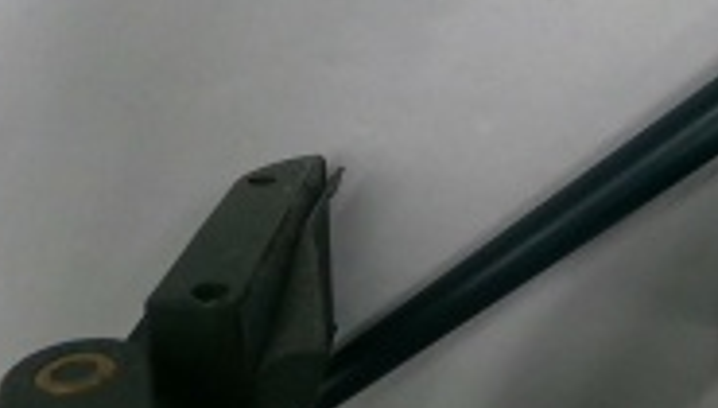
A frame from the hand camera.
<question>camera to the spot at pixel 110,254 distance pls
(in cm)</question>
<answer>~10.9 cm</answer>
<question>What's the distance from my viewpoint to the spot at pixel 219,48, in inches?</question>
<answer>~4.1 in</answer>
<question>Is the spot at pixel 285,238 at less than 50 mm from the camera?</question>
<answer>Nope</answer>
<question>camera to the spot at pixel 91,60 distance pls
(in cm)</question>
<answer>~10.5 cm</answer>
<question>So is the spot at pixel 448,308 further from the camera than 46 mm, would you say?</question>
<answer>Yep</answer>
